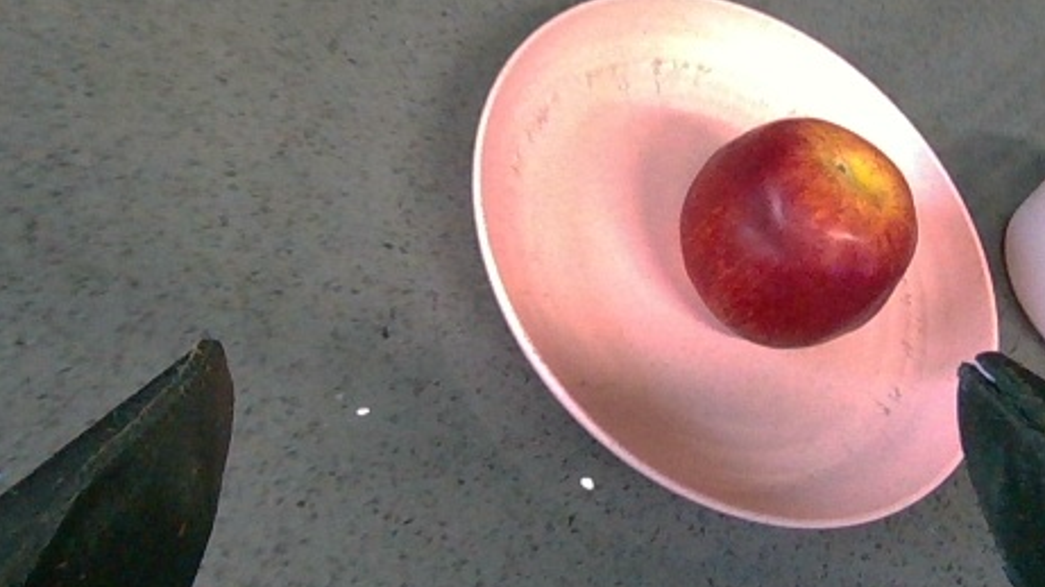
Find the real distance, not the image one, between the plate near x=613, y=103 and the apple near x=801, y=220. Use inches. 4.3 inches
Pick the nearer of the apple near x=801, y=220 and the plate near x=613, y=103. The apple
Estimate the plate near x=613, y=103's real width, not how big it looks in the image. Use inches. 8.6 inches
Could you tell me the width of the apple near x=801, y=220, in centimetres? 7.6 centimetres
